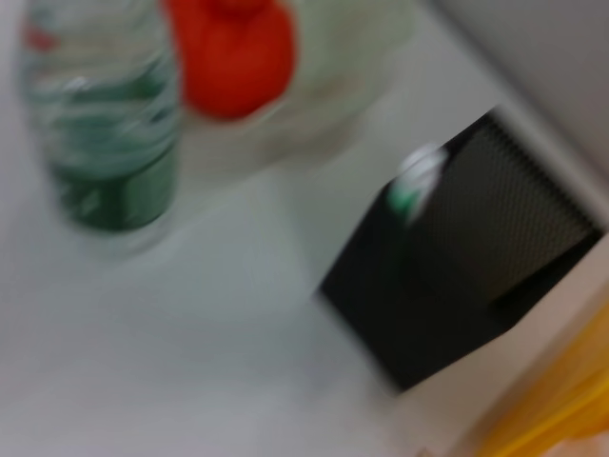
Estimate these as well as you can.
Query: What's the distance to point (523, 57) from the camera position? Round it.
Result: 41 cm.
Query: nearer the camera? point (265, 166) or point (59, 430)
Result: Point (59, 430).
Query: Which of point (520, 103) and point (491, 274) is the camera farther from?
Result: Point (520, 103).
Query: Tell me if point (130, 123) is beyond 10 cm from the camera. True or false?
Result: True.
Query: Roughly how far is point (130, 123) from point (59, 430) in the actual scene? Round it.
Result: 15 cm.
Query: Determine the distance from point (265, 166) to point (523, 57). Round it.
Result: 21 cm.
